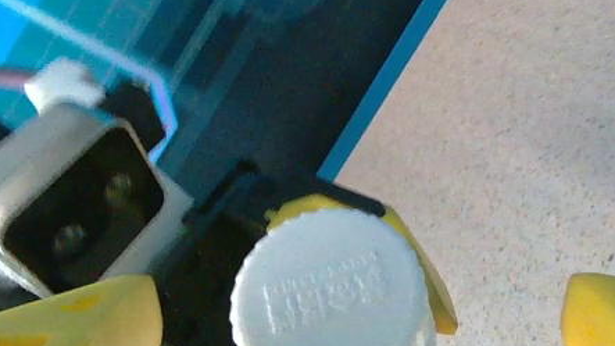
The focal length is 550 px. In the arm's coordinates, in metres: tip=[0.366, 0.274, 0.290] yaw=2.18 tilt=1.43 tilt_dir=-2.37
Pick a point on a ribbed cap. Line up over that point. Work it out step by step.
Ribbed cap: at (333, 296)
Going straight down, the gripper lands at: (432, 335)
Error right in the picture ≈ -0.015 m
Error up in the picture ≈ 0.010 m
Picture right, in the arm's axes = (cos(yaw), sin(yaw)) = (cos(2.18), sin(2.18)) = (-0.572, 0.820)
Picture up, in the arm's axes = (-sin(yaw), cos(yaw)) = (-0.820, -0.572)
Move = error right · picture right + error up · picture up = -0.015 · (-0.572, 0.820) + 0.010 · (-0.820, -0.572) = (0.000, -0.018) m
Target = tip + move = (0.366, 0.274) + (0.000, -0.018) = (0.366, 0.256) m
Length of the move = √(0.000² + (-0.018)²) = 0.018 m
Lined up already (within 0.02 m)? 0.018 < 0.02, so yes
